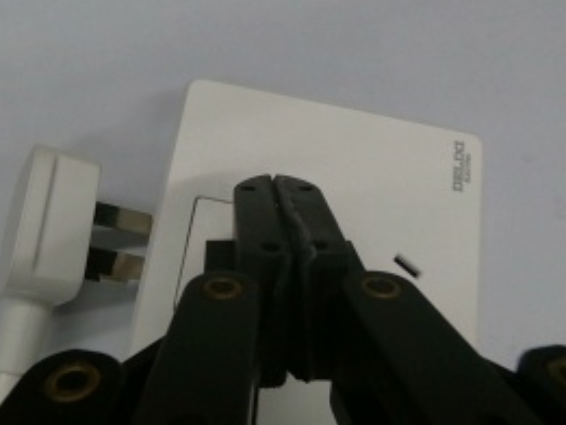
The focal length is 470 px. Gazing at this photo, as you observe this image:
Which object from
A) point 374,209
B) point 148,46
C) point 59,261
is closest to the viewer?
point 59,261

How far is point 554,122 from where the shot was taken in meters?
0.176

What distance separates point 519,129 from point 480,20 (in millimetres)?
44

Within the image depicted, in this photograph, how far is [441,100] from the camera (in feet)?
0.556

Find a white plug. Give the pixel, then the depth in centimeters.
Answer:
[46,222], 10.1 centimeters

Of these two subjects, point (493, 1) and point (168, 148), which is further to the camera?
point (493, 1)

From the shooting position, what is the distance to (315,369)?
81 mm

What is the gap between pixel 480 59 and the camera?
0.581ft

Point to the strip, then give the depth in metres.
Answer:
(389,185), 0.130 metres

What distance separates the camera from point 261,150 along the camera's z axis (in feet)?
0.412

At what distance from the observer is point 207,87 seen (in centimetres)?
12.8

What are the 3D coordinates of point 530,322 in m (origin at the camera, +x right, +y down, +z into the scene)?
(0.077, 0.034, 0.155)

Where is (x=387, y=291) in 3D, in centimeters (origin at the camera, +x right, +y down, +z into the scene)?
(1.6, 1.2, 7.6)

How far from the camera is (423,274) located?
126 mm

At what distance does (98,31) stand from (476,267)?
0.137 metres

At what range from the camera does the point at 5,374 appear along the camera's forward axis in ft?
0.327

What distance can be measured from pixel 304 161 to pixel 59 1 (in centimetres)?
10.3

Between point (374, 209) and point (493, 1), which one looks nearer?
point (374, 209)
